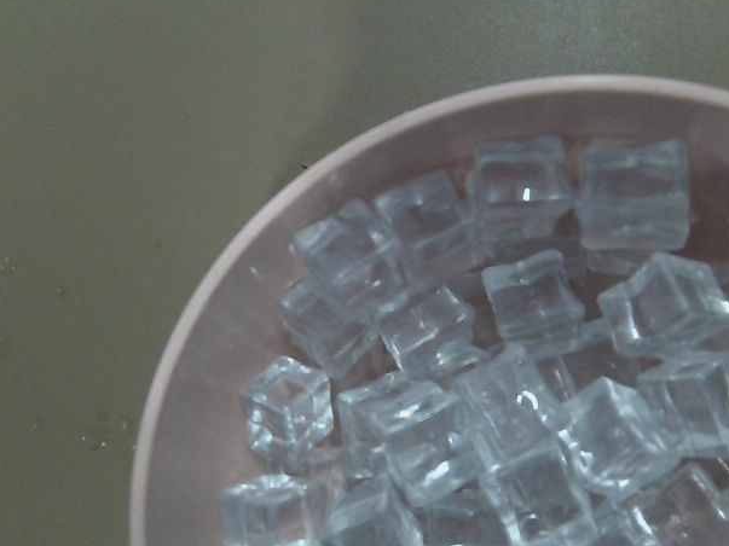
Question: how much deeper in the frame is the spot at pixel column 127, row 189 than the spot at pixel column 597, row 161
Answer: 101 mm

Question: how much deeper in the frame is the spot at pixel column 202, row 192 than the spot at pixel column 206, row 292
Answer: 102 mm

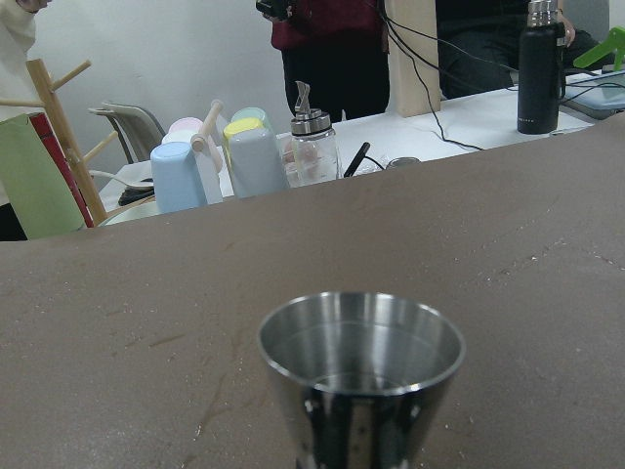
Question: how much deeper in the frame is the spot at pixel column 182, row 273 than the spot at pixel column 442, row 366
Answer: 192 mm

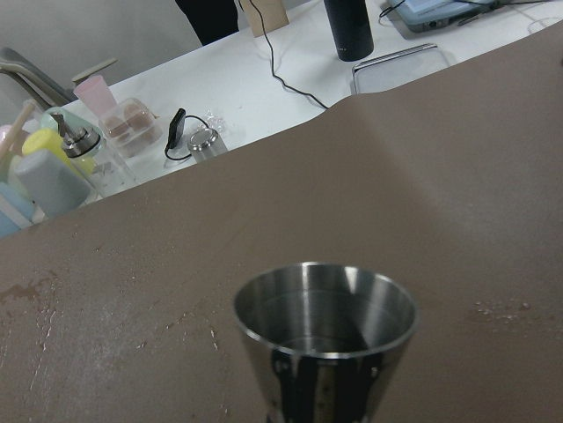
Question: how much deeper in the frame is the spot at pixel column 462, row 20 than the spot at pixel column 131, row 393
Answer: 391 mm

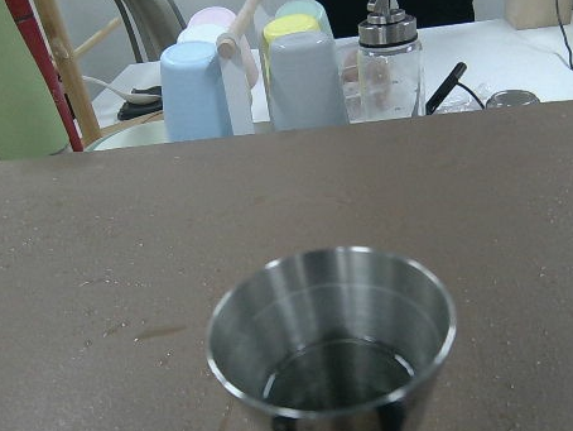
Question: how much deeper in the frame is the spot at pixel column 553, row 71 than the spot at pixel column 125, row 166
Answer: 342 mm

